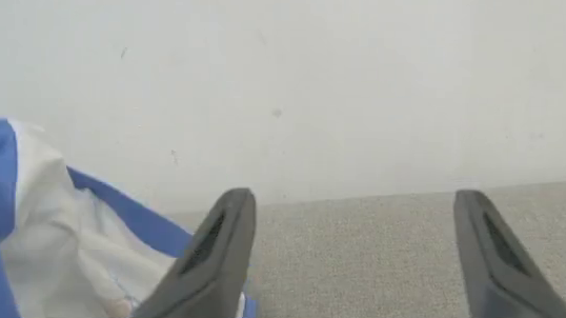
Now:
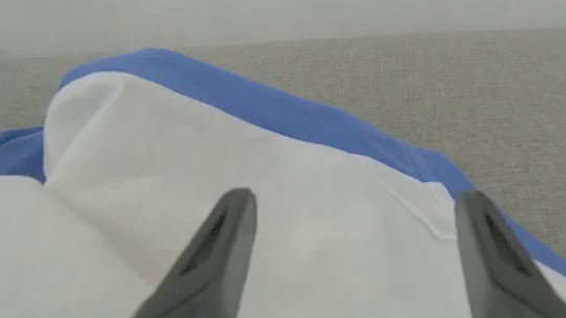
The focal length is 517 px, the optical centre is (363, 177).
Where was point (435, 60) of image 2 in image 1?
[381, 221]
